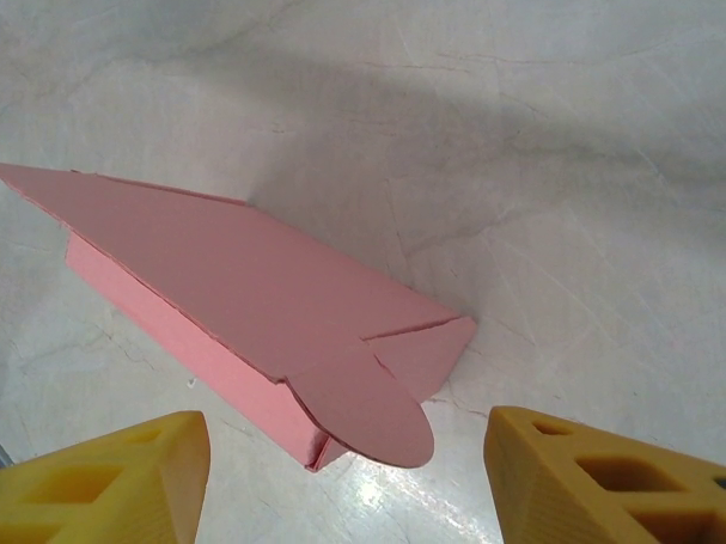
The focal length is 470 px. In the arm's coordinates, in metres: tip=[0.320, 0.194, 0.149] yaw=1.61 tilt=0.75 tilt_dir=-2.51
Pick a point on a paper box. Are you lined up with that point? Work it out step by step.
Paper box: pixel (323, 349)
Where the gripper would land if it went straight down: (365, 426)
Gap right in the image ≈ -0.016 m
Gap up in the image ≈ 0.016 m
Image right, in the arm's axes = (cos(yaw), sin(yaw)) = (cos(1.61), sin(1.61)) = (-0.039, 0.999)
Image up, in the arm's axes = (-sin(yaw), cos(yaw)) = (-0.999, -0.039)
Move = gap right × image right + gap up × image up = -0.016 × (-0.039, 0.999) + 0.016 × (-0.999, -0.039) = (-0.015, -0.017) m
New position = tip + move = (0.320, 0.194) + (-0.015, -0.017) = (0.305, 0.177) m
Distance to move = √((-0.015)² + (-0.017)²) = 0.023 m
Lined up (within 0.02 m)? 0.023 ≥ 0.02, so no
